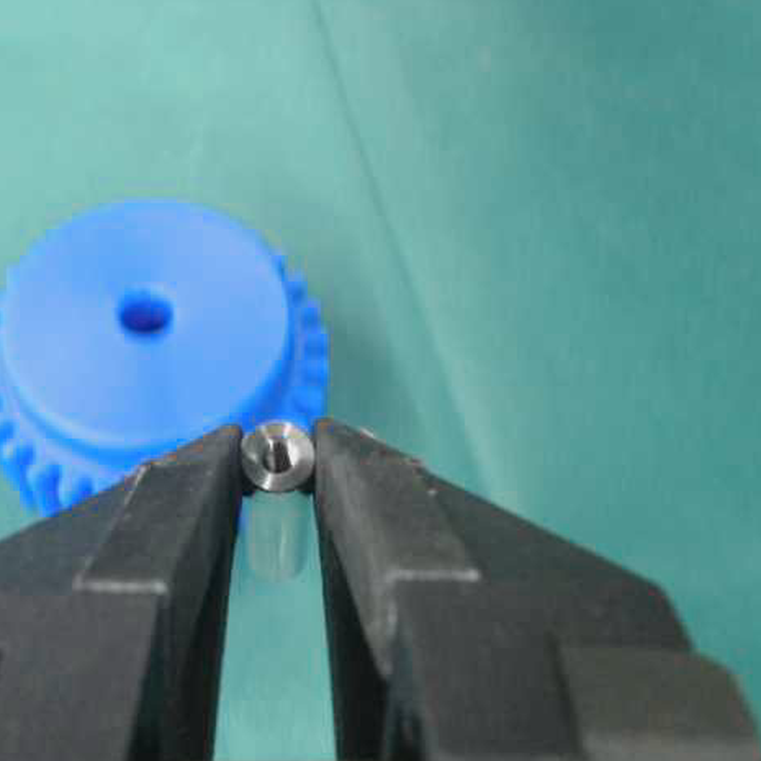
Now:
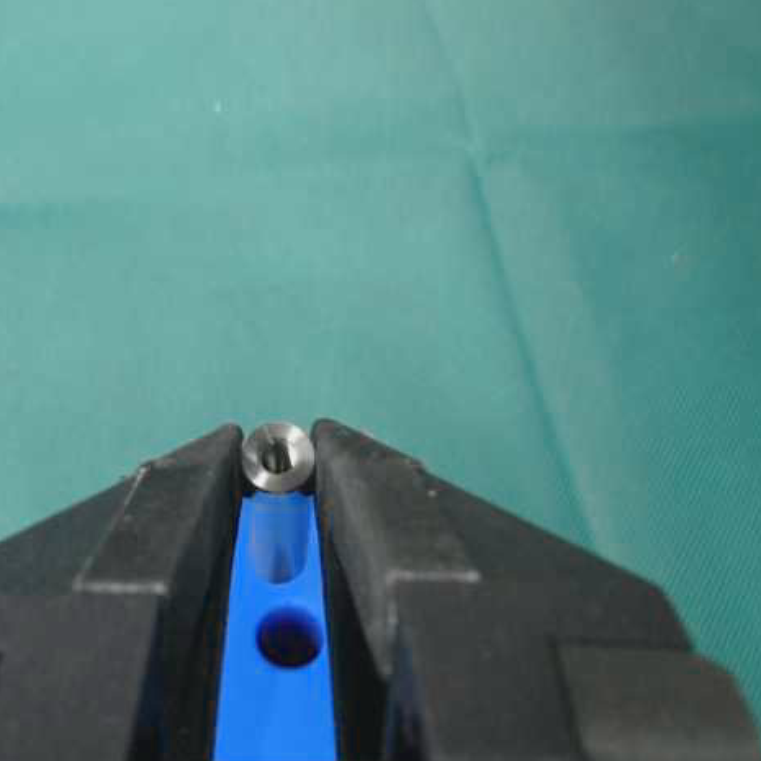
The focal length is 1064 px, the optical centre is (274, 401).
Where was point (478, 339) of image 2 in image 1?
[309, 100]
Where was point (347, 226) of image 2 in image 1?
[198, 22]
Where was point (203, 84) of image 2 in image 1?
out of view
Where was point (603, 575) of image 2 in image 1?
on the gripper
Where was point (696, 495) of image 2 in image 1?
[488, 205]
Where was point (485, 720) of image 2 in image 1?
on the gripper
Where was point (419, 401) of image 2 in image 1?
[259, 148]
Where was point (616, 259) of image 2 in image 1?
[425, 36]
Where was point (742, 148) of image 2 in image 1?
out of view
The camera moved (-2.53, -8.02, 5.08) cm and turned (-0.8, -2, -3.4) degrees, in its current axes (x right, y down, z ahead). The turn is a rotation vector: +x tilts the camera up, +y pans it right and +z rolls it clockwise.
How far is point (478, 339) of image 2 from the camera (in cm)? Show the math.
Match in image 1: (309, 100)
Lens distortion: small
Corrected for the turn = (309, 100) rotated by (0.8, 2, 3.4) degrees = (365, 87)
Shift in y = 87 - 339 = -252 px
Pixels from centre = 87 - 401 = -314 px
Depth = (focal length * move down - pixels from centre * move ahead) / shift = (1064 * (-8.02) - (-314) * 5.08) / (-252) = (-8533.28 - (-1595.12)) / (-252) = -6938.16 / (-252) = 27.5 cm
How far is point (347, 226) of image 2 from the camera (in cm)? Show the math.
Match in image 1: (198, 22)
Lens distortion: small
Corrected for the turn = (198, 22) rotated by (0.8, 2, 3.4) degrees = (258, 3)
Shift in y = 3 - 226 = -223 px
Pixels from centre = 3 - 401 = -398 px
Depth = (focal length * move down - pixels from centre * move ahead) / shift = (1064 * (-8.02) - (-398) * 5.08) / (-223) = (-8533.28 - (-2021.84)) / (-223) = -6511.44 / (-223) = 29.2 cm
